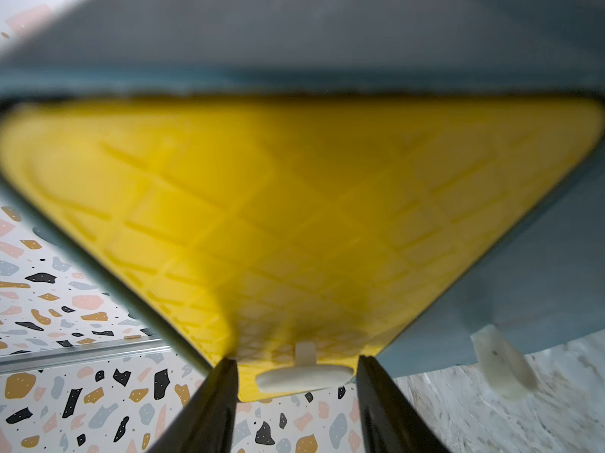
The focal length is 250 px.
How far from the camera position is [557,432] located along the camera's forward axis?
18.9cm

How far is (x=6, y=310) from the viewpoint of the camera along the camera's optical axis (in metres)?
0.465

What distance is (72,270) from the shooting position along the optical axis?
41.0 cm

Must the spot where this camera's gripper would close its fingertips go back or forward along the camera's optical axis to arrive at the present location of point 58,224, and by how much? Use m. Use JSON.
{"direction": "back", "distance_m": 0.054}

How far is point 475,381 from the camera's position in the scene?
0.262 metres

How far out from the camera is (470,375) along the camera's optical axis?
0.269 m

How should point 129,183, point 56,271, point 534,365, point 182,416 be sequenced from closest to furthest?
point 129,183
point 182,416
point 534,365
point 56,271

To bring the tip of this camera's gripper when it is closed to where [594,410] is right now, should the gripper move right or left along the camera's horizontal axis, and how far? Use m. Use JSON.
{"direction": "right", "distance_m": 0.188}

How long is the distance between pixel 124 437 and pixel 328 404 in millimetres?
453

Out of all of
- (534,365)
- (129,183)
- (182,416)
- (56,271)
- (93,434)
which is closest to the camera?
(129,183)

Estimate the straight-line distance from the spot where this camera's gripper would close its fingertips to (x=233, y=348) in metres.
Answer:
0.028

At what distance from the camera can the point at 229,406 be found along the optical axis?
0.281ft

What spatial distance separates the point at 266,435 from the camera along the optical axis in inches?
22.25

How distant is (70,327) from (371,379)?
2.367 feet

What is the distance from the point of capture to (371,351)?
104 mm

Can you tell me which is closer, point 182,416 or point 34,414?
point 182,416

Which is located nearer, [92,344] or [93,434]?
[93,434]

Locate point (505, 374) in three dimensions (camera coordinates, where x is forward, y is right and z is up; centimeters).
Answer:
(9.3, 7.3, -5.0)

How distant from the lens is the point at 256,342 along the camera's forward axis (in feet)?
0.268

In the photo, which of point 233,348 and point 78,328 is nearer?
point 233,348

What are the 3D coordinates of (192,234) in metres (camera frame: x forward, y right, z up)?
(0.046, -0.020, -0.001)

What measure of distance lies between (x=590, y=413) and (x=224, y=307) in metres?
0.250

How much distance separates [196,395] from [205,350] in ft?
0.040

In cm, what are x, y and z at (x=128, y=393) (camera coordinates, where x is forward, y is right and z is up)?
(59.2, -40.9, -36.6)

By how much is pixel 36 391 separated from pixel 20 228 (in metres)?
0.488

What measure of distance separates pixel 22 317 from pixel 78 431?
0.874 ft

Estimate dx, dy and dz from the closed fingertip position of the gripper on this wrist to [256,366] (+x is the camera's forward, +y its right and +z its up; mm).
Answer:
(1, -16, 0)
